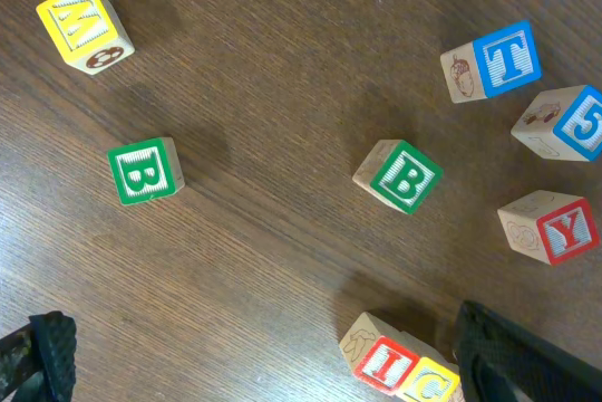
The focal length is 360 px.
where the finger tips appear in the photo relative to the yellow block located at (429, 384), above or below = Above.
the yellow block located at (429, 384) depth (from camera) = 0.213 meters.
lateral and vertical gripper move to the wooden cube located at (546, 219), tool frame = Right 0.164 meters / down 0.024 meters.
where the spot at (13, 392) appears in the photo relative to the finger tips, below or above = Below.
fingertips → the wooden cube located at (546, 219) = 0.196 meters.
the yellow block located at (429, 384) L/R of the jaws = Right.
